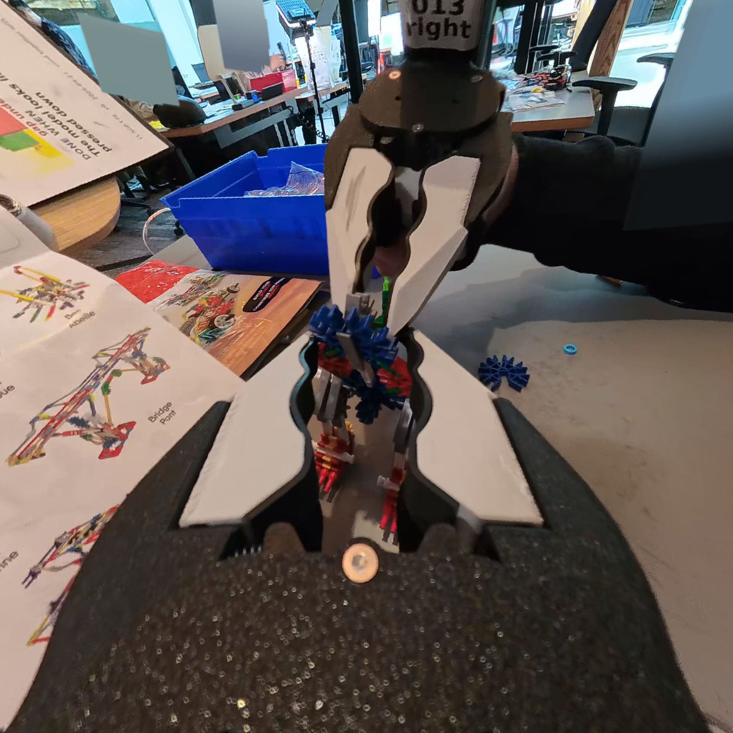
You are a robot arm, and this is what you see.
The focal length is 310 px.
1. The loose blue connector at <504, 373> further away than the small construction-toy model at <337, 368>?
Yes.
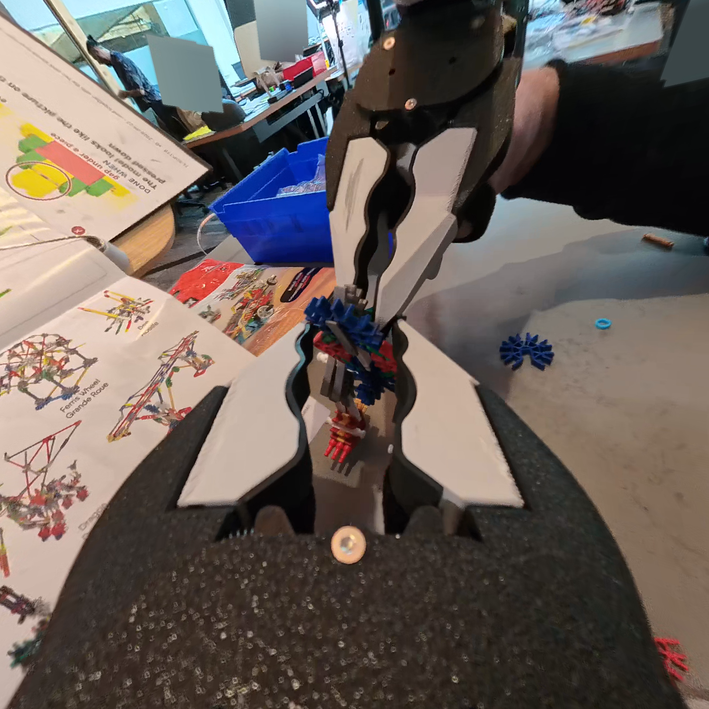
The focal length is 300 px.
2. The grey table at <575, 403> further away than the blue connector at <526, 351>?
No.
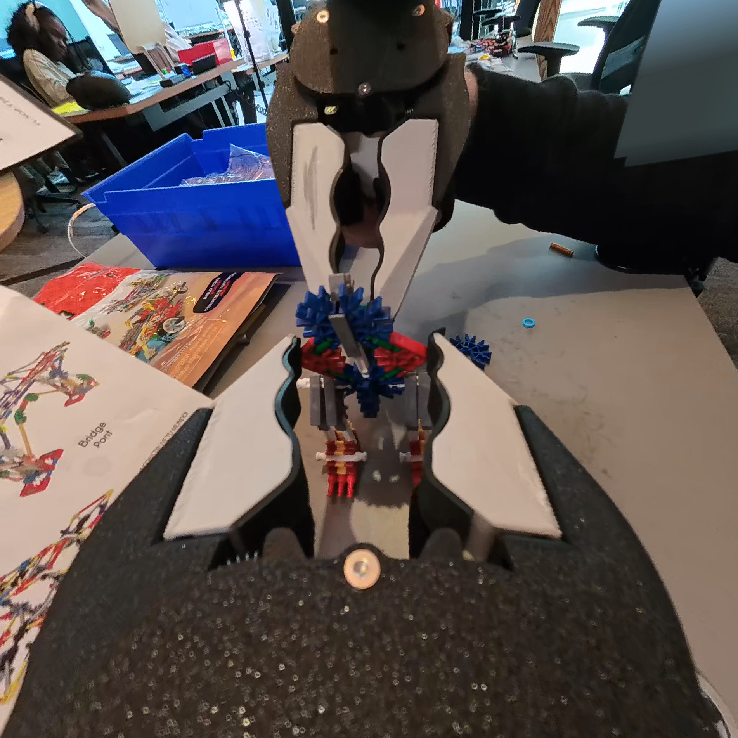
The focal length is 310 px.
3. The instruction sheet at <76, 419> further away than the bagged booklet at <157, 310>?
No.
